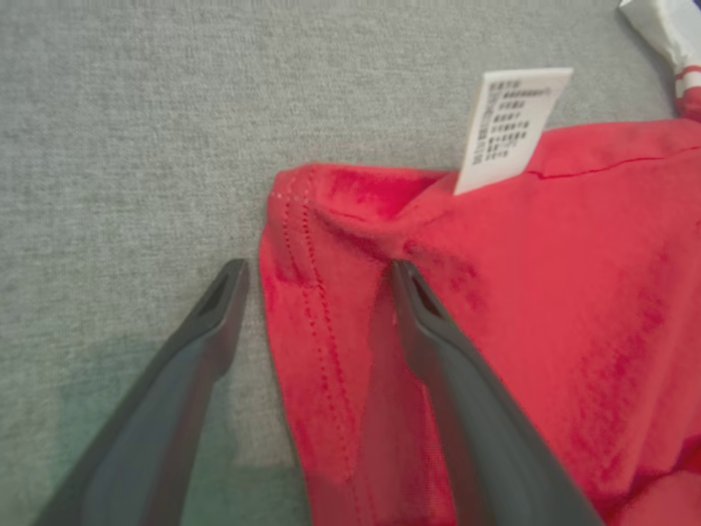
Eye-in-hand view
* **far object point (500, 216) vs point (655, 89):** Point (655, 89).
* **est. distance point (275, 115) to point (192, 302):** 2.4 inches.
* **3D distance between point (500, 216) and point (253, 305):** 3.4 inches.
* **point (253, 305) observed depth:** 3.7 inches.
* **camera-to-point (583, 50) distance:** 7.1 inches.
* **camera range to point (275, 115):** 4.2 inches.
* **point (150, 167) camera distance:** 3.5 inches.
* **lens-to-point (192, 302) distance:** 3.4 inches.
